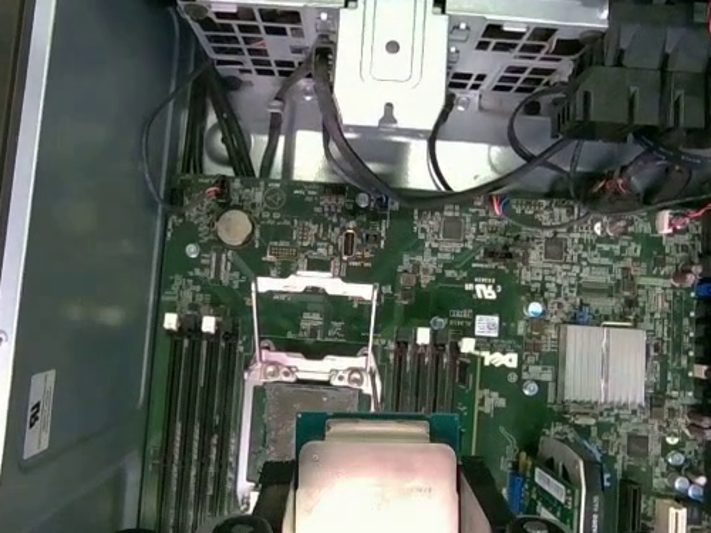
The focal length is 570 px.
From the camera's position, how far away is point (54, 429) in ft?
0.707

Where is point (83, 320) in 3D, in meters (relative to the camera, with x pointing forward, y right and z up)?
(0.231, -0.113, -0.022)

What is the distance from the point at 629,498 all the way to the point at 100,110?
32.3 cm

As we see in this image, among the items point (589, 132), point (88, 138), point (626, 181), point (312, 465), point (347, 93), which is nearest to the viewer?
point (312, 465)

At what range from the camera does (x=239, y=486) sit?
30.8 centimetres

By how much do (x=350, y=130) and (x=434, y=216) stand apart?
9.3 cm

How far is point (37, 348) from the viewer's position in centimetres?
19.9

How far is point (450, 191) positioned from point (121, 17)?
0.190m

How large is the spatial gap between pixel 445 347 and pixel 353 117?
0.443 feet

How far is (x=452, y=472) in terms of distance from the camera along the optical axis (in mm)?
152

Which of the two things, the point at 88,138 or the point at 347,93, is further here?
the point at 347,93

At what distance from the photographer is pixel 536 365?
12.48 inches

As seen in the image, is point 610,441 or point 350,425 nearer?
point 350,425

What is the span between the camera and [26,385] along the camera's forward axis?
0.194m

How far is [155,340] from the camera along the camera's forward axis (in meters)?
0.313

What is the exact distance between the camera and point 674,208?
0.327 meters

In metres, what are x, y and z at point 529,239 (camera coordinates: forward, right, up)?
(0.321, 0.098, 0.015)

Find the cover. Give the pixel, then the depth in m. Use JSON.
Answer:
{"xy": [314, 324], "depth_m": 0.317}
